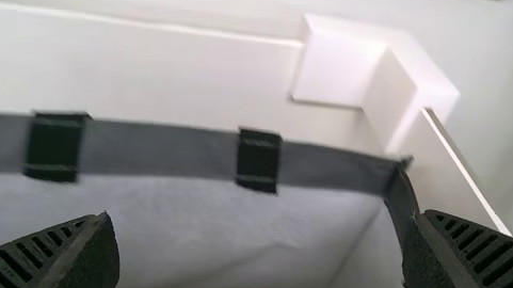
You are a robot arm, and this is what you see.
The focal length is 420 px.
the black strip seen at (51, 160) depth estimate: 22 centimetres
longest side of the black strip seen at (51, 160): 4 centimetres
